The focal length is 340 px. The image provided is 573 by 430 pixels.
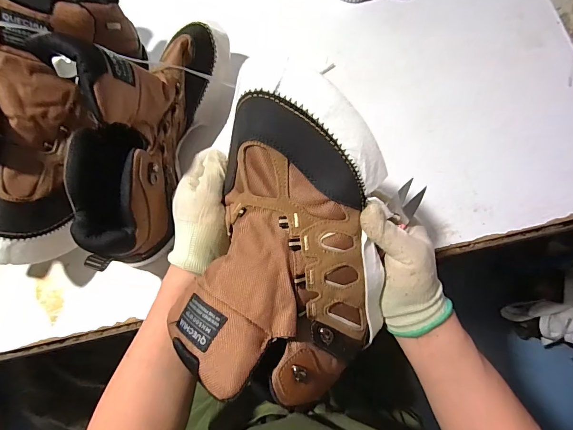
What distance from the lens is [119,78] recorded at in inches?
11.09

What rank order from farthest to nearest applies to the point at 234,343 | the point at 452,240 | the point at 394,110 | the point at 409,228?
the point at 394,110 → the point at 452,240 → the point at 409,228 → the point at 234,343

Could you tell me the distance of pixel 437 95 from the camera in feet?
1.544

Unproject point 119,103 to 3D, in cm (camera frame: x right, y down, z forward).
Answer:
(-13.4, -8.8, 28.5)

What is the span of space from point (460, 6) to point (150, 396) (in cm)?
62.4

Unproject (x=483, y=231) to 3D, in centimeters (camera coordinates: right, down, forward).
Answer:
(23.8, 2.2, 41.6)

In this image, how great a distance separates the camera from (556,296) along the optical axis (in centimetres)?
98.1

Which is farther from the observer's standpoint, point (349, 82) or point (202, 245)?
point (349, 82)

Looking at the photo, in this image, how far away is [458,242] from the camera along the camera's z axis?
1.351 ft

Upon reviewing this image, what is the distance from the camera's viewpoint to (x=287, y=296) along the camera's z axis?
0.256m

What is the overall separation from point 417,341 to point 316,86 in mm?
236

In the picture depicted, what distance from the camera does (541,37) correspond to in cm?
49.5

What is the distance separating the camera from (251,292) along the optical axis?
25.5cm

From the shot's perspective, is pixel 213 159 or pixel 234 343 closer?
pixel 234 343

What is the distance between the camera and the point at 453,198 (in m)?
0.425

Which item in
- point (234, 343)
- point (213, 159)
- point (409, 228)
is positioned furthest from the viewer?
point (213, 159)

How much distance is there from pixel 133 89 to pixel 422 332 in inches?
12.87

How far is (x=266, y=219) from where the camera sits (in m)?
0.276

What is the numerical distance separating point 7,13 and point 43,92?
0.063 m

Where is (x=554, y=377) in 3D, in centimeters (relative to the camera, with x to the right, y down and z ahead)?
(87.4, 53.4, 108.3)

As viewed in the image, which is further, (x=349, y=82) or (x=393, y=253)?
(x=349, y=82)

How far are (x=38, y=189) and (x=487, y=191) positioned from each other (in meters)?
0.500
